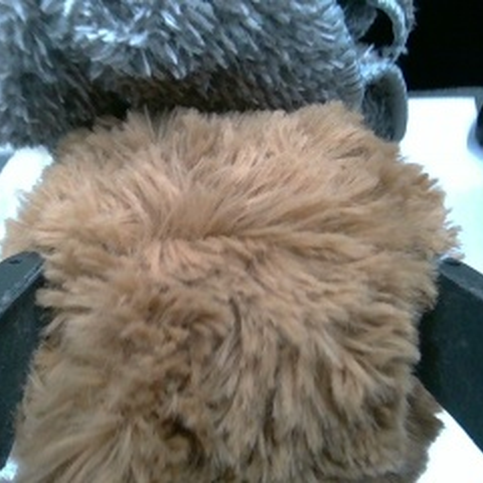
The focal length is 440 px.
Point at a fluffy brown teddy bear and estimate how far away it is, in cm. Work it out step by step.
Location: (238, 234)
Opposite edges: (41, 292), (435, 292)
Size in pixels = 435 - 41 = 394 px
Real size ≈ 7.4 cm
Depth = focal length · real size / size in pixels = 440 · 7.4 / 394 = 8.3 cm
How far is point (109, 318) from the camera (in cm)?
7.6
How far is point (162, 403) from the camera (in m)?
0.072
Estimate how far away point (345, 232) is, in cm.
8.1
